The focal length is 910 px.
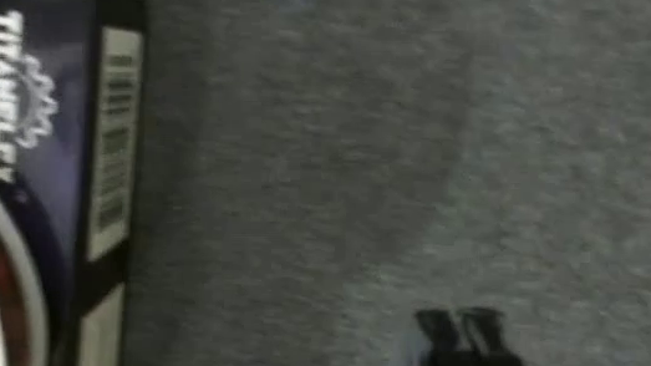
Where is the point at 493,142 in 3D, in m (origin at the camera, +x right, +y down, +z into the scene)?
(0.047, -0.011, 0.258)

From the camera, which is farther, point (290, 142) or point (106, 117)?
point (290, 142)

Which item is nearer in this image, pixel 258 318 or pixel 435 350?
pixel 435 350

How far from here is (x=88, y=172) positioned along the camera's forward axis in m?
0.195

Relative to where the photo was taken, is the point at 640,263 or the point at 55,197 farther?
the point at 640,263

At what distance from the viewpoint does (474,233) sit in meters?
0.262

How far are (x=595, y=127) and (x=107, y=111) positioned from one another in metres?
0.133

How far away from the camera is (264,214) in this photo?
10.37 inches

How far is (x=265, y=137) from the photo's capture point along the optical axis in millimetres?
260

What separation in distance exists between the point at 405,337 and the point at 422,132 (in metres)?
0.060

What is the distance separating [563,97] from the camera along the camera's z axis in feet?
0.840

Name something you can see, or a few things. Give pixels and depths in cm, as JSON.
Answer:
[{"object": "black glove box", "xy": [113, 136], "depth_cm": 21.5}]

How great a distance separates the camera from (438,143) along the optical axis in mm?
259

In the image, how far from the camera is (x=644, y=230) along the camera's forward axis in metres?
0.260

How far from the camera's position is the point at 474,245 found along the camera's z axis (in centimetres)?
26.3

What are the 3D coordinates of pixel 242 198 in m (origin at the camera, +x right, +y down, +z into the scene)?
(-0.024, 0.005, 0.263)

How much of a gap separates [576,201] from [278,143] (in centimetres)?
8.6

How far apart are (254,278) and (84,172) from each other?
3.30 inches
